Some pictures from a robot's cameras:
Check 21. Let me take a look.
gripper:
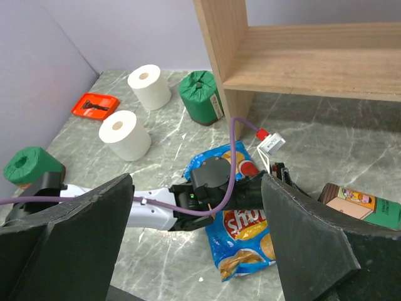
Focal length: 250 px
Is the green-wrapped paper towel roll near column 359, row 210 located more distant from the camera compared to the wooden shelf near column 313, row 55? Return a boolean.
false
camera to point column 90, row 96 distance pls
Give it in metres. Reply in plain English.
Maybe 0.94 meters.
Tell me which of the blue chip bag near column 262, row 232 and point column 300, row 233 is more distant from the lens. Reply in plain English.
It's the blue chip bag near column 262, row 232.
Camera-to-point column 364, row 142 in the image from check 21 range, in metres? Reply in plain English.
It's 0.58 meters away.
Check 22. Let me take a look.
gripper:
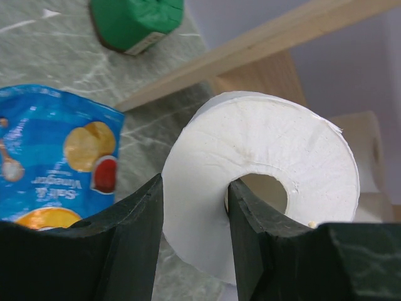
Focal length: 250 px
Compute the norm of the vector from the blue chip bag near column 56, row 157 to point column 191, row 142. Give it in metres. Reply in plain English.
My estimate is 0.24 meters.
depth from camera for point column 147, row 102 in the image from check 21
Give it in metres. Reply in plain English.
Point column 147, row 102 in the image from check 21 sits about 0.80 meters away.
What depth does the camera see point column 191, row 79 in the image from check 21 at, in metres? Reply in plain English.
Its depth is about 0.68 meters.
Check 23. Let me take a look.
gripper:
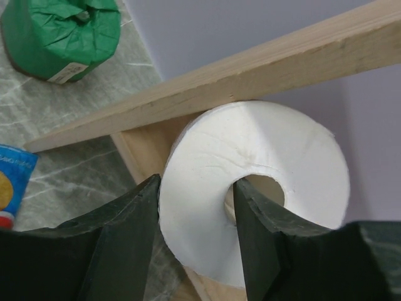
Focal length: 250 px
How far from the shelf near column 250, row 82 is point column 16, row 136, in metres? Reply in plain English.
I get 0.33 meters.
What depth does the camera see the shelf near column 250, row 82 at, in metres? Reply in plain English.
Depth: 0.12 meters.
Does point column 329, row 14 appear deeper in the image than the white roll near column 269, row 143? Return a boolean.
true
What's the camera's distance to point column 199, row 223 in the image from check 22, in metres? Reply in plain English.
Point column 199, row 223 in the image from check 22 sits about 0.14 meters away.
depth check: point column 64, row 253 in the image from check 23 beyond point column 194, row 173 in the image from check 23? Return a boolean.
false
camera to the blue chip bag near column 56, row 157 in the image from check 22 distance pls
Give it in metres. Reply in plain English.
0.30 meters, roughly.
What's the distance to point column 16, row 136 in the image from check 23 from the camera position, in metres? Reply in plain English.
0.32 meters or so.
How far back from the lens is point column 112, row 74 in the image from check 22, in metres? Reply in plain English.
Maybe 0.40 meters.
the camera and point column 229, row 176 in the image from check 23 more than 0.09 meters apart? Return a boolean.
true
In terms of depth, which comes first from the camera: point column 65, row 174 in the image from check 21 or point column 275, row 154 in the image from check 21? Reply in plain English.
Point column 275, row 154 in the image from check 21 is nearer the lens.
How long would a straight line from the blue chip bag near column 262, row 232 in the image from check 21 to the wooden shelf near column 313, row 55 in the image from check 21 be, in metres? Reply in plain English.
About 0.36 meters apart.
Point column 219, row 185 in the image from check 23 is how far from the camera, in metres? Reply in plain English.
It's roughly 0.13 meters from the lens.
